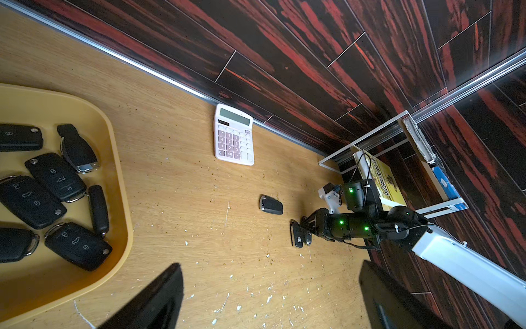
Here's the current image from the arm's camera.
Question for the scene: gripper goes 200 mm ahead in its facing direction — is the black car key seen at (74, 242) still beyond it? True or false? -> false
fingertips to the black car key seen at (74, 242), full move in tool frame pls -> left by 250 mm, down by 99 mm, forward by 107 mm
